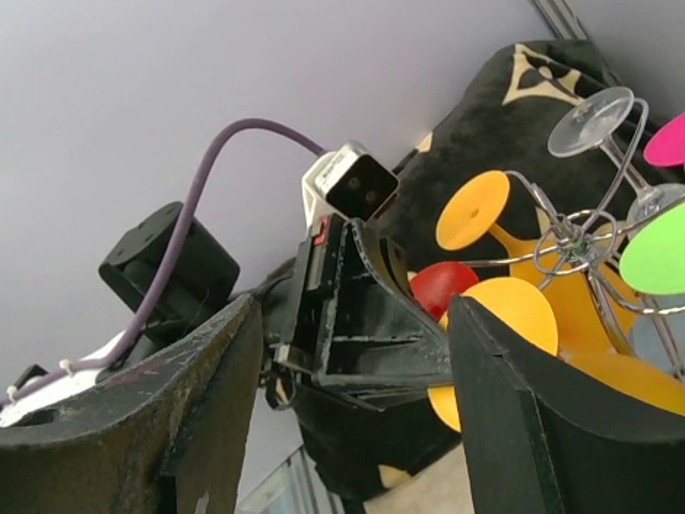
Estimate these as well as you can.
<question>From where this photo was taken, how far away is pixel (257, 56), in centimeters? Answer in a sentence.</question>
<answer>The depth is 77.9 cm.</answer>
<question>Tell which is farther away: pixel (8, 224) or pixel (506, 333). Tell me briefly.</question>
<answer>Pixel (8, 224).</answer>
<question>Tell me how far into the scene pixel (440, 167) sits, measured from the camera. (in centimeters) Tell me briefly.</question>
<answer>About 72.5 cm from the camera.</answer>
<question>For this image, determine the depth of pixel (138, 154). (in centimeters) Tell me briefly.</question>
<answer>About 79.0 cm.</answer>
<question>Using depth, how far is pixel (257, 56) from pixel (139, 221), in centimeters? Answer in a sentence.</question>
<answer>I'd say 28.5 cm.</answer>
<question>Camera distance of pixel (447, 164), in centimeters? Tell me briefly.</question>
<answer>Somewhere near 72.0 cm.</answer>
